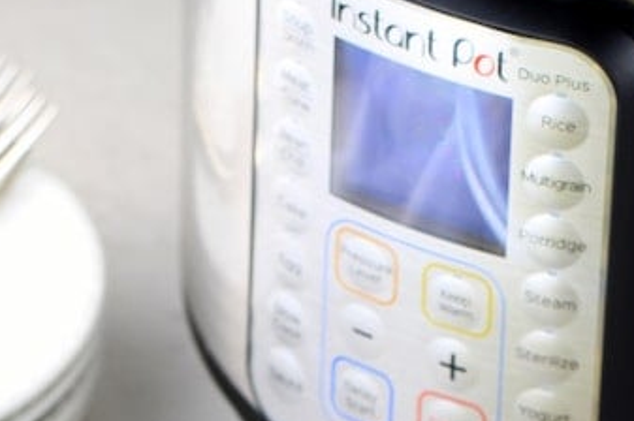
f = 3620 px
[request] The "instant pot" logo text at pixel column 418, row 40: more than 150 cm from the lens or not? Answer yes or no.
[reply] no
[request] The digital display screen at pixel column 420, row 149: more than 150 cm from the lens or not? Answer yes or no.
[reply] no
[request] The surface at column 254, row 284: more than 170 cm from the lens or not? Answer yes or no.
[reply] no
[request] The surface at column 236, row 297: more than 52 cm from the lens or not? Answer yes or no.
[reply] yes
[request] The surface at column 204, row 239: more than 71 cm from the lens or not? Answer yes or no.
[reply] yes
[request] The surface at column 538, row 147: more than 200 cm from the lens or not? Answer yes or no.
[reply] no
